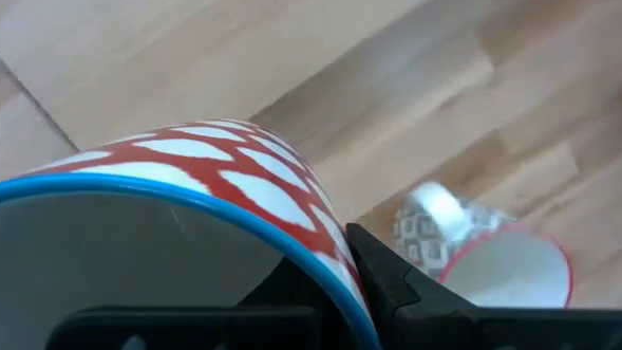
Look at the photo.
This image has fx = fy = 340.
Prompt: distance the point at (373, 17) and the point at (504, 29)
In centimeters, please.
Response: Looks like 12.5 cm.

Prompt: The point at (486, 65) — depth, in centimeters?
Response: I'd say 27.1 cm.

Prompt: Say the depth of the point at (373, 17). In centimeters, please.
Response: Its depth is about 21.1 cm.

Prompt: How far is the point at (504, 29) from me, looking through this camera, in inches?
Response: 10.4 in or so.

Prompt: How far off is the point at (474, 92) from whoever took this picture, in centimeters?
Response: I'd say 27.5 cm.

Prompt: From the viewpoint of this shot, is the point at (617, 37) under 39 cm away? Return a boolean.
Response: true

